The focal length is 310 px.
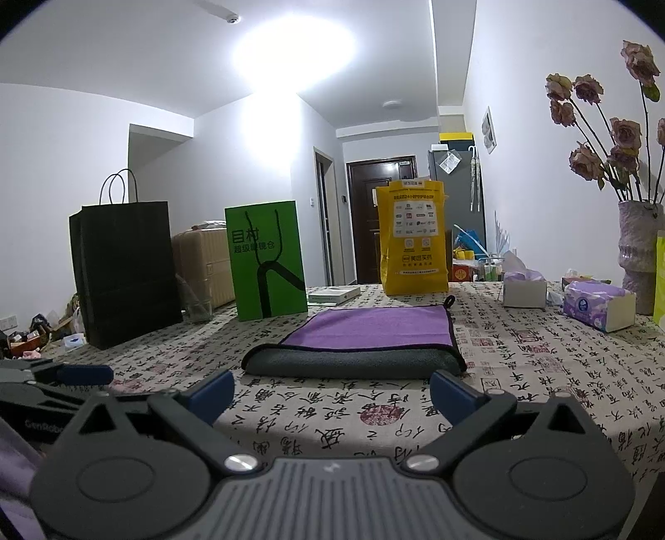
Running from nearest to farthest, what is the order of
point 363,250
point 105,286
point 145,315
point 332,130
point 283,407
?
point 283,407 → point 105,286 → point 145,315 → point 332,130 → point 363,250

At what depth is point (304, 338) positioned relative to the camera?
0.55 m

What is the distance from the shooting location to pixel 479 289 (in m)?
0.83

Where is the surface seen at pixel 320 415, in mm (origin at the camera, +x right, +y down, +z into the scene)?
(-15, 121, 308)

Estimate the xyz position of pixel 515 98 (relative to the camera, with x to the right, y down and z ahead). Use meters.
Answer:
(1.049, -1.170, 1.280)

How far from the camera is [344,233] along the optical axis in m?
5.00

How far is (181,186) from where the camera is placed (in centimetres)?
348.3

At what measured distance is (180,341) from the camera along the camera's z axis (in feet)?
1.94

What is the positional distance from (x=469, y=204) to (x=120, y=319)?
3.35 metres

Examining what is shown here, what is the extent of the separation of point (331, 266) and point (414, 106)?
2.73m

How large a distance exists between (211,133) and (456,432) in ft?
13.58

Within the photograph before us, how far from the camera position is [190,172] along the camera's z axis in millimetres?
3417

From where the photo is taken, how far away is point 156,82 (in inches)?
86.19

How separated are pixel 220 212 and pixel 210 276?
2.93m

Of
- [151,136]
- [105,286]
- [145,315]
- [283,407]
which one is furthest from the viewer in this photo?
[151,136]

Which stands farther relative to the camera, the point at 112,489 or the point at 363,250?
the point at 363,250

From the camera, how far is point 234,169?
3258mm

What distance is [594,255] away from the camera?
0.79 m

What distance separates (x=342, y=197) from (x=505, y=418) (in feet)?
16.83

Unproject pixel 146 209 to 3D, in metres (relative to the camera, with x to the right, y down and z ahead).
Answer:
(-0.469, -0.224, 0.643)

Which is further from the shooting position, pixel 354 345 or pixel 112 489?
pixel 354 345

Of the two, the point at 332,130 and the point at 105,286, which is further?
the point at 332,130

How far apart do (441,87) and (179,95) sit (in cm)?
304.2
